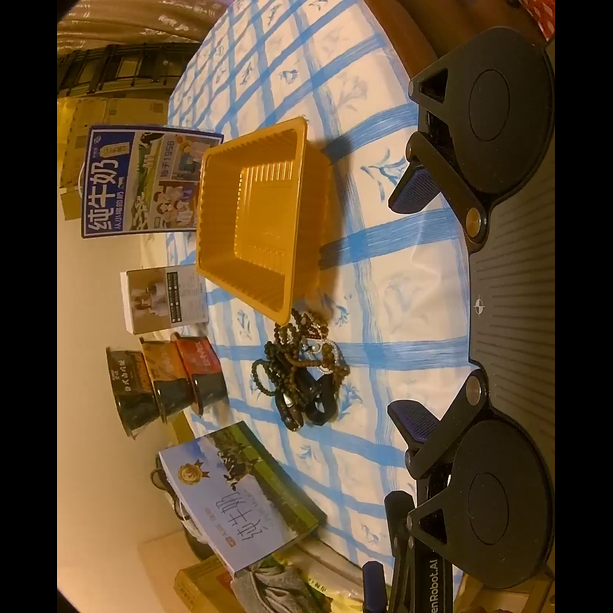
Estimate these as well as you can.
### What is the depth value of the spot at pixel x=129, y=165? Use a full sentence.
The camera depth at the spot at pixel x=129, y=165 is 39.5 cm.

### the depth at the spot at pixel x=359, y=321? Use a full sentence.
Looking through the camera, the spot at pixel x=359, y=321 is about 30.2 cm away.

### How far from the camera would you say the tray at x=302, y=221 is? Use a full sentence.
The distance from the camera to the tray at x=302, y=221 is 28.4 cm.

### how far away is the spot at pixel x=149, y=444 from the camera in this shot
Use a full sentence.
Looking through the camera, the spot at pixel x=149, y=444 is about 107.9 cm away.

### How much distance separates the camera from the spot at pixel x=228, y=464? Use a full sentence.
The distance between the camera and the spot at pixel x=228, y=464 comes out to 46.4 cm.

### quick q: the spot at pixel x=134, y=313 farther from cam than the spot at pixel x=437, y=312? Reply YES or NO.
YES

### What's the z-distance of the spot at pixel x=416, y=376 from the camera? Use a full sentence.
Looking through the camera, the spot at pixel x=416, y=376 is about 25.9 cm away.

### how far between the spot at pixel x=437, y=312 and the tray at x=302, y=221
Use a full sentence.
In the real scene, the spot at pixel x=437, y=312 and the tray at x=302, y=221 are separated by 15.9 cm, point to point.

